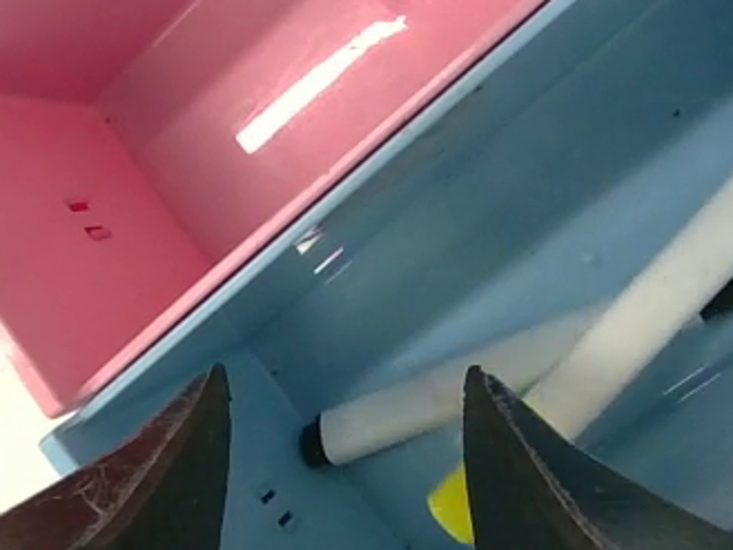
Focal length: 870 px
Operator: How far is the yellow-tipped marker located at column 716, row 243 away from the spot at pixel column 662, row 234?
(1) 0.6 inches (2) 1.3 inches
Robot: 1
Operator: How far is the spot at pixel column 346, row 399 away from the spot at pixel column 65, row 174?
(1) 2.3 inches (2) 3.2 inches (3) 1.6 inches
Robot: 2
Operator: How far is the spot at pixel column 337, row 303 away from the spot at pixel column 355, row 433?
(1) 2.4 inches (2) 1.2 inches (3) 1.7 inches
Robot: 2
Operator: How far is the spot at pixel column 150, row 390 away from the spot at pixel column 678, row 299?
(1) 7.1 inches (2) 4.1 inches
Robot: 2
